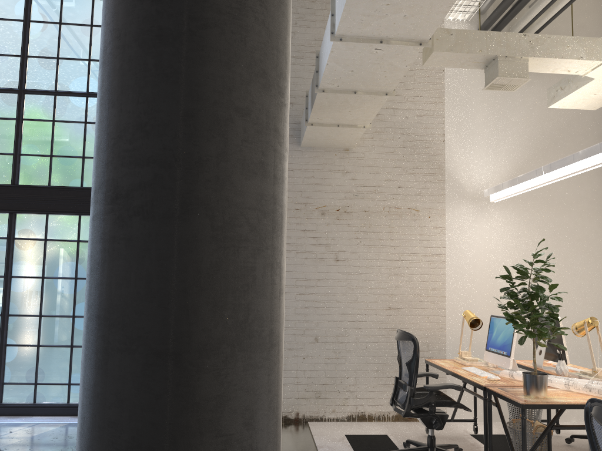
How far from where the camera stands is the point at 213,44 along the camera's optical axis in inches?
49.0

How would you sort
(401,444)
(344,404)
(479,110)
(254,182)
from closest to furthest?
(254,182), (401,444), (344,404), (479,110)

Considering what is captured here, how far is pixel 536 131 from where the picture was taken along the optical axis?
6.10 meters

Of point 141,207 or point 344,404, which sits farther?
point 344,404

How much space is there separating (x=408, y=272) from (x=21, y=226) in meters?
4.36

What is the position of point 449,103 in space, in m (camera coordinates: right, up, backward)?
(1.72, 1.52, -6.05)

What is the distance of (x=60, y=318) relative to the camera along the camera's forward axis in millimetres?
5778

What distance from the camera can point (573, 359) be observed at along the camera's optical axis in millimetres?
5880

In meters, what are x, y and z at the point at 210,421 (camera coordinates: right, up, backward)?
(-0.20, -0.42, -1.17)

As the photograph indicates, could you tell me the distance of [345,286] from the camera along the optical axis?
5750 millimetres

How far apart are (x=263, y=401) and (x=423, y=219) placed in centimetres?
489

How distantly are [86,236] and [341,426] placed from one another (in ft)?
11.5

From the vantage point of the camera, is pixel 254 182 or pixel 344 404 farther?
pixel 344 404

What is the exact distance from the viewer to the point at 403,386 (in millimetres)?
4280

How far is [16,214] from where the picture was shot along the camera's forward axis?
230 inches

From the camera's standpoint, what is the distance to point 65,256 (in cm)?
585

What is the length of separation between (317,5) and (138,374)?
5722 millimetres

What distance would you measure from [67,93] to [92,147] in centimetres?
68

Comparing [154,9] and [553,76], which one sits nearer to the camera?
[154,9]

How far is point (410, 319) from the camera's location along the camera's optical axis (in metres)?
5.77

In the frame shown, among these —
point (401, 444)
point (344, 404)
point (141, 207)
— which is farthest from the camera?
point (344, 404)

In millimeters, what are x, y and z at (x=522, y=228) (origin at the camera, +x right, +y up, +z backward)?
(2539, 55, -5979)

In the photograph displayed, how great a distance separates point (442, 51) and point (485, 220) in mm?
2810
